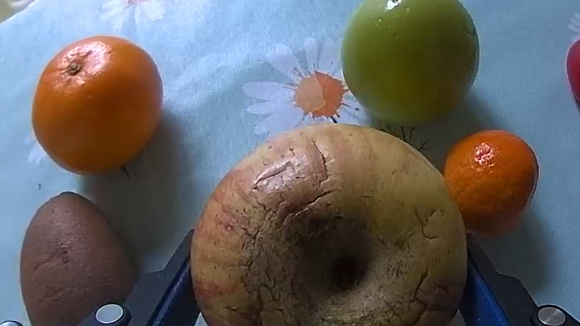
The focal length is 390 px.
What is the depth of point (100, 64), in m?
0.125
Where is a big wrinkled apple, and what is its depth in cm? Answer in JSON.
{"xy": [329, 254], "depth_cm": 8.1}
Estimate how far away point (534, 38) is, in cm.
18.2
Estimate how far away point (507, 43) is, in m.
0.180
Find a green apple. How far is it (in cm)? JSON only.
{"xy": [411, 59], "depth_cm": 12.5}
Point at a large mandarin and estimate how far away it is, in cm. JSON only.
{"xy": [97, 102], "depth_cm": 12.1}
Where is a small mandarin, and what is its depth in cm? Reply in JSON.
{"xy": [489, 179], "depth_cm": 11.5}
